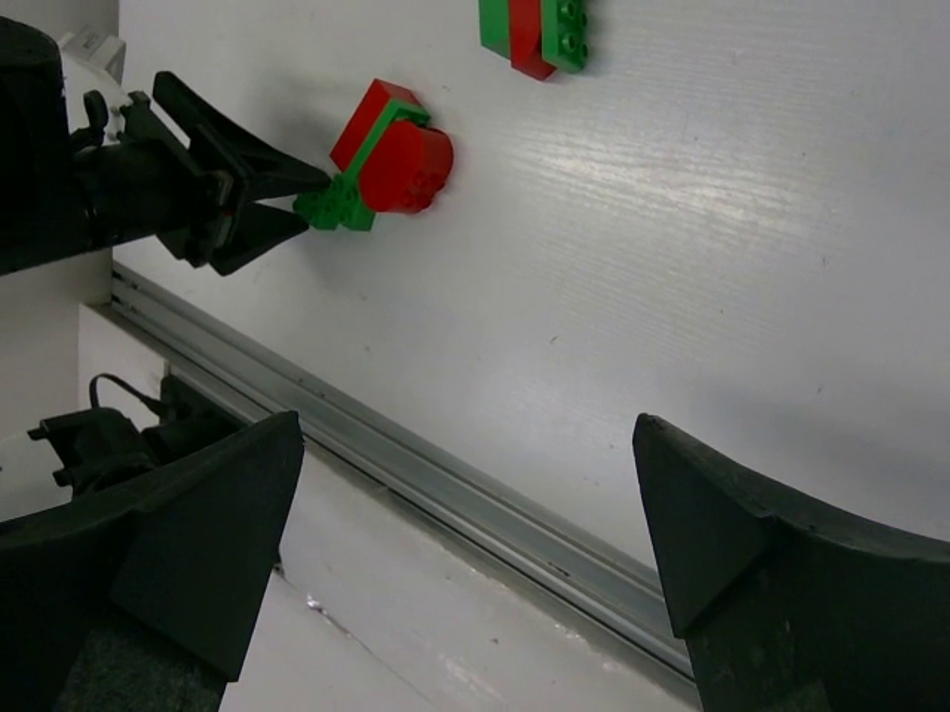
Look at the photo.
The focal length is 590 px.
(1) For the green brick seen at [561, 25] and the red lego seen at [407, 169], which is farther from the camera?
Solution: the red lego
